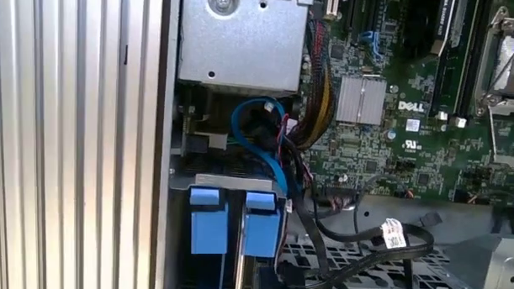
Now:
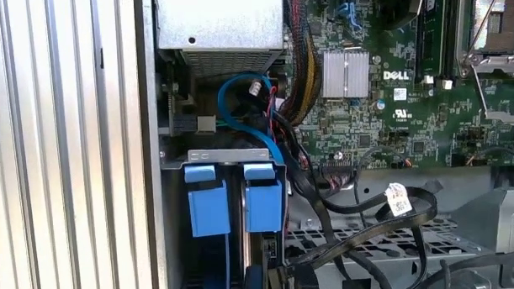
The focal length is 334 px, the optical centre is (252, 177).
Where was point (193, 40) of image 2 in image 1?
[212, 74]
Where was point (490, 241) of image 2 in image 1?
[478, 283]
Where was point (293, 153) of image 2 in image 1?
[298, 174]
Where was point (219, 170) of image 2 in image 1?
[224, 194]
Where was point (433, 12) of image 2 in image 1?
[457, 50]
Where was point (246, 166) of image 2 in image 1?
[248, 194]
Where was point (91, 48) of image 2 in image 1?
[117, 44]
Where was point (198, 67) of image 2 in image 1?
[215, 88]
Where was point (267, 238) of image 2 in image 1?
[261, 261]
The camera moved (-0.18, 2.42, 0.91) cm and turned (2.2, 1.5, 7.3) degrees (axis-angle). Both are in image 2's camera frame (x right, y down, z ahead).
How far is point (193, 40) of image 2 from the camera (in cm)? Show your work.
Match in image 1: (212, 74)
Lens distortion: small
With the camera's turn undone = (212, 74) rotated by (-2.2, -1.5, -7.3) degrees = (192, 94)
Shift in y = 94 - 40 = 54 px
Pixels from centre = 94 - 177 = -83 px
Depth = (focal length * move down - pixels from centre * move ahead) / shift = (334 * 2.42 - (-83) * 0.91) / 54 = (808.28 - (-75.53)) / 54 = 883.81 / 54 = 16.4 cm
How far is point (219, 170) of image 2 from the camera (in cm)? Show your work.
Match in image 1: (224, 194)
Lens distortion: small
With the camera's turn undone = (224, 194) rotated by (-2.2, -1.5, -7.3) degrees = (218, 211)
Shift in y = 211 - 170 = 41 px
Pixels from centre = 211 - 177 = 34 px
Depth = (focal length * move down - pixels from centre * move ahead) / shift = (334 * 2.42 - 34 * 0.91) / 41 = (808.28 - 30.94) / 41 = 777.34 / 41 = 19.0 cm
